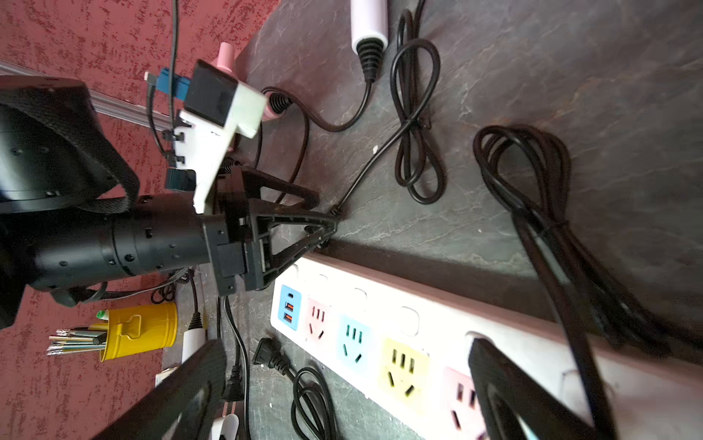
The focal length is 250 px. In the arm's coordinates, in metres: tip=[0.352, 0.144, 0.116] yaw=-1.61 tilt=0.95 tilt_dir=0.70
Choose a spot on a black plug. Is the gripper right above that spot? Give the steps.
Black plug: pixel (269, 356)
Where the gripper would land: (433, 324)
Offset right in the image: about -0.205 m
Offset up in the image: about -0.065 m
Image right, in the arm's axes = (cos(yaw), sin(yaw)) = (cos(-1.61), sin(-1.61)) = (-0.039, -0.999)
Image up, in the arm's axes = (-sin(yaw), cos(yaw)) = (0.999, -0.039)
Move = offset right * image right + offset up * image up = -0.205 * (-0.039, -0.999) + (-0.065) * (0.999, -0.039) = (-0.057, 0.207) m
Goal = tip + move = (0.352, 0.144) + (-0.057, 0.207) = (0.295, 0.351) m
Distance to move = sqrt((-0.057)^2 + 0.207^2) = 0.215 m
Lined up (within 0.02 m)? 0.215 >= 0.02, so no
